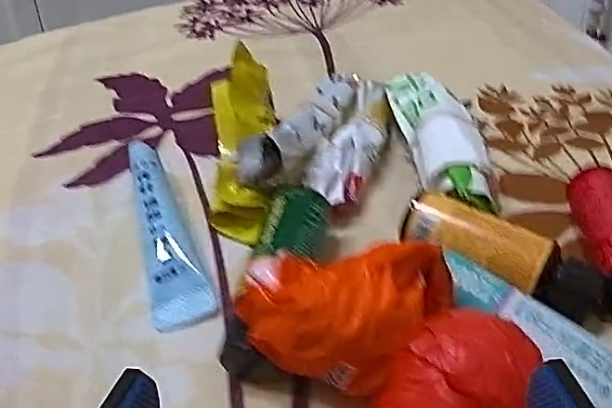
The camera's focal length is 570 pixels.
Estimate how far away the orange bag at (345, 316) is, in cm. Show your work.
Actual size: about 3.8 cm
Edge pixels: (339, 258), (354, 397)
Size in the image = sqrt((354 - 339)^2 + (397 - 258)^2) = 140 px
Distance from the camera = focal length * actual size / size in the image = 570 * 3.8 / 140 = 15.5 cm
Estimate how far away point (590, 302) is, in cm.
16.9
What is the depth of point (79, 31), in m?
0.383
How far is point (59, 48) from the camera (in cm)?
36.3
